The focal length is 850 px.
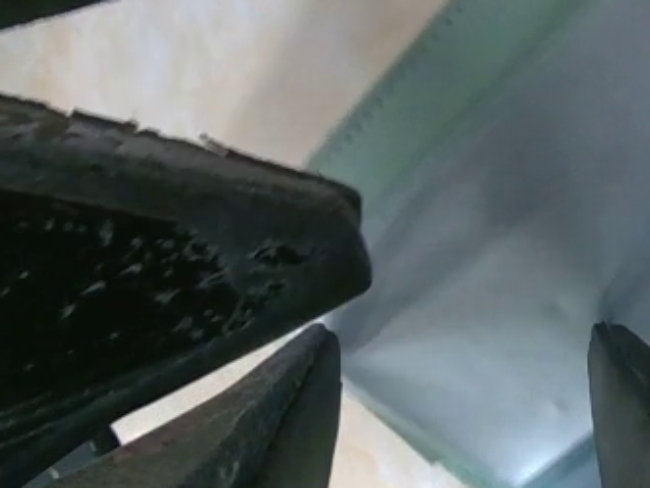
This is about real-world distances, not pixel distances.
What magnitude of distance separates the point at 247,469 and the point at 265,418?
11mm

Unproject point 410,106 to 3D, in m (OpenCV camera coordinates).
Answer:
(0.018, -0.029, 0.178)

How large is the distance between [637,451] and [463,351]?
0.233 ft

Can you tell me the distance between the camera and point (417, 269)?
0.569 feet

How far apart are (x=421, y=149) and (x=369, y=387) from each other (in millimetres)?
52

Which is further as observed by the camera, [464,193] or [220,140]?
[220,140]

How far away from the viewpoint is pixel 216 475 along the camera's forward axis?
8.7 cm

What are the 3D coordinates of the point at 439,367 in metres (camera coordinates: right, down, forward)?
(0.024, 0.026, 0.175)

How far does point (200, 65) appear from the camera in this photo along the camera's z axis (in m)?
0.219

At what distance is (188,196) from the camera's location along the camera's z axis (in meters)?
0.073

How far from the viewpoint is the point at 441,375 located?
0.176m

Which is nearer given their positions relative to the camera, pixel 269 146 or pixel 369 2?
pixel 369 2

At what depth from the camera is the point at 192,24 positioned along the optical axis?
220 millimetres

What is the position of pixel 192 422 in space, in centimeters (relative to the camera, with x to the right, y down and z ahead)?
(-1.5, 2.0, 10.3)

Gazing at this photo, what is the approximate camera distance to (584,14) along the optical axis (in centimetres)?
15.3

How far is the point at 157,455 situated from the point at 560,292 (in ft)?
0.304

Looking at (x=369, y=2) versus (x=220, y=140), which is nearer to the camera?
(x=369, y=2)

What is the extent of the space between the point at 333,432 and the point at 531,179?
2.37 inches

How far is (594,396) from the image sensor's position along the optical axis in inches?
5.46

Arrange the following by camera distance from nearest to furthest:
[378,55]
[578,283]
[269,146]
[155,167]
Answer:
[155,167]
[578,283]
[378,55]
[269,146]

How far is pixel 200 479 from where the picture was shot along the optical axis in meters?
0.085

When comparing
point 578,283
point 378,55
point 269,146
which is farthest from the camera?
point 269,146

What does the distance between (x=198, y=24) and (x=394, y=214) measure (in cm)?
7.8
